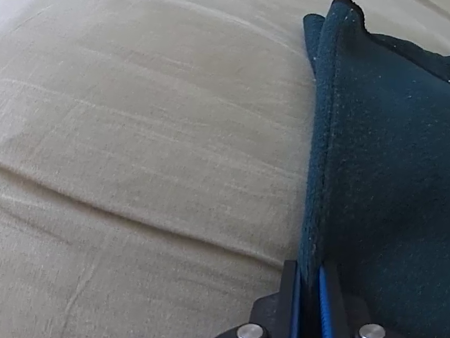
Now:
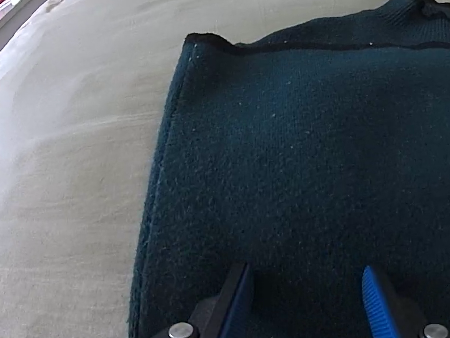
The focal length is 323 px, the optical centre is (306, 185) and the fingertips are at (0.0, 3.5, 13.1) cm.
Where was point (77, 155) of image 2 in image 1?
[206, 32]
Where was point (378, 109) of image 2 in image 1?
out of view
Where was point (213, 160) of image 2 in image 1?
[376, 110]
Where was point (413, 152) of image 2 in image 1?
out of view
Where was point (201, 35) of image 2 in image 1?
[353, 3]
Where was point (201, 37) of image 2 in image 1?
[353, 5]
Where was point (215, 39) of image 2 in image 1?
[361, 14]
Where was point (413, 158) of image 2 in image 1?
out of view
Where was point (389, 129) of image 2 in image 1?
out of view
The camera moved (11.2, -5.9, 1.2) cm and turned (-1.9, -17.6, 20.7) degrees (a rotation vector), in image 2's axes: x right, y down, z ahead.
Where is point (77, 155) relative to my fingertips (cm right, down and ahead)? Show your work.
Match in image 1: (206, 32)
Lens distortion: too large to triangulate
Depth by eye ≈ 17.3 cm
Right of the camera ≈ -15.1 cm
Down from the camera ≈ -2.0 cm
Offset = (right, down, depth) - fingertips = (-15.1, -2.0, 17.3) - (0.0, 3.5, 13.1) = (-15.1, -5.5, 4.2) cm
If I closed now, would that point be between the fingertips? no
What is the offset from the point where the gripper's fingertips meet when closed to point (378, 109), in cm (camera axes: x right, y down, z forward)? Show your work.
Match in image 1: out of view, so can't triangulate
Depth by eye ≈ 16.6 cm
Right of the camera ≈ 3.9 cm
Down from the camera ≈ -4.0 cm
Offset = (right, down, depth) - fingertips = (3.9, -4.0, 16.6) - (0.0, 3.5, 13.1) = (3.9, -7.5, 3.5) cm
If I closed now, would that point be between the fingertips? no
